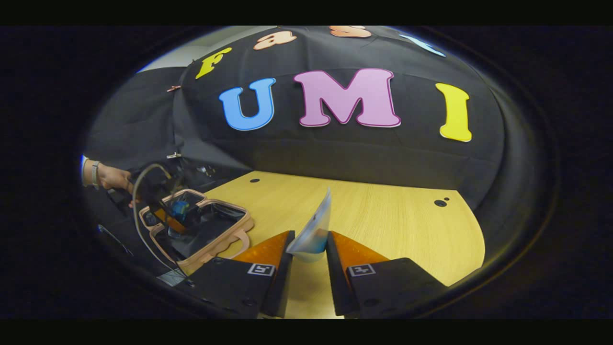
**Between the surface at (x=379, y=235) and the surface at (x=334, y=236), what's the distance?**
around 0.282 m

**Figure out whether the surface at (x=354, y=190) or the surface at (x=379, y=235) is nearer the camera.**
the surface at (x=379, y=235)

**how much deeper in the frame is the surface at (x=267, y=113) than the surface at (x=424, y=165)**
around 0.136 m

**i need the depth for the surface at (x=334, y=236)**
around 0.133 m

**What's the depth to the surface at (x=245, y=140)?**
around 0.722 m

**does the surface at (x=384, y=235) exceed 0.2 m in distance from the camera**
yes

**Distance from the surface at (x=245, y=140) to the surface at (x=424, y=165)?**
around 0.895 m

